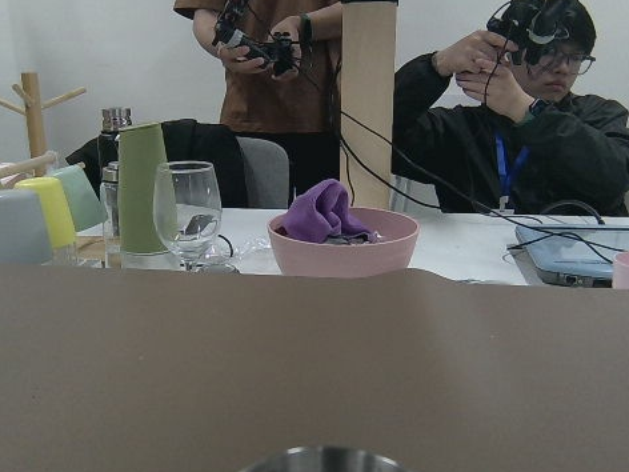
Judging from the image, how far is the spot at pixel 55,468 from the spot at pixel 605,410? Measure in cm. Estimated: 31.6 centimeters.
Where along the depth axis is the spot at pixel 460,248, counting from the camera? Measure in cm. 104.3 centimeters.
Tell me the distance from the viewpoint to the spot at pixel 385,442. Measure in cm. Looks like 34.4 centimeters.
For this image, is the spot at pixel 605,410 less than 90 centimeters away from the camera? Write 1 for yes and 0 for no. 1
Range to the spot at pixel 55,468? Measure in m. Looks like 0.314 meters.
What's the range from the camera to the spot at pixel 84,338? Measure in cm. Somewhere near 46.2 centimeters.
